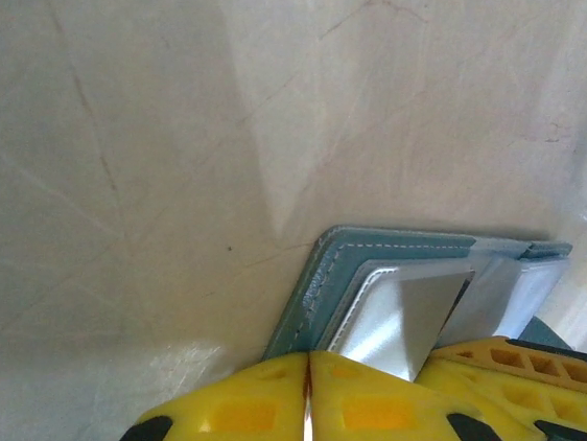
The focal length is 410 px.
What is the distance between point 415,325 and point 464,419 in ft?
0.168

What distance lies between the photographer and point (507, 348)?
146 millimetres

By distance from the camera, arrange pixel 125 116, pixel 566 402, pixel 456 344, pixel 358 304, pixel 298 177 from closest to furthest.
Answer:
pixel 125 116, pixel 298 177, pixel 358 304, pixel 566 402, pixel 456 344

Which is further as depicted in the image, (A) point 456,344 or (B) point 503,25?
(A) point 456,344

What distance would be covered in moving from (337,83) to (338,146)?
0.43 inches

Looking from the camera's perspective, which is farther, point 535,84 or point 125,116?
point 535,84

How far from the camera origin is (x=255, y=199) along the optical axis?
0.207 ft

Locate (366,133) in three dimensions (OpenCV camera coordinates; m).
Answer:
(0.012, -0.015, 0.070)

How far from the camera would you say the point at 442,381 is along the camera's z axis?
0.422 ft

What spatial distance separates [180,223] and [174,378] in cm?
3.4

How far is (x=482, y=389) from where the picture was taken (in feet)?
0.398

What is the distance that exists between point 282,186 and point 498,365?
113 mm

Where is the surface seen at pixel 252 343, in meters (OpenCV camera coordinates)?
(-0.008, 0.025, 0.083)

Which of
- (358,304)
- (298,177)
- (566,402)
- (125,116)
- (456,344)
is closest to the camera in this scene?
(125,116)

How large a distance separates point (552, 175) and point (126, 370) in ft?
0.456

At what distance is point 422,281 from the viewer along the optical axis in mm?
101

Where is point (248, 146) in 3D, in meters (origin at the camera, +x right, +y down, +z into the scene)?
(-0.006, -0.010, 0.057)

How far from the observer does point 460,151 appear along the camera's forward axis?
9.1 cm

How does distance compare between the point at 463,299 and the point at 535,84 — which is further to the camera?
the point at 463,299

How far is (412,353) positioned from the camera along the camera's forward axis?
0.121 m

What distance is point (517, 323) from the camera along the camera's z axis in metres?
0.173

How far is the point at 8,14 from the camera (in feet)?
0.116

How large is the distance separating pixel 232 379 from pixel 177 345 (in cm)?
1.3
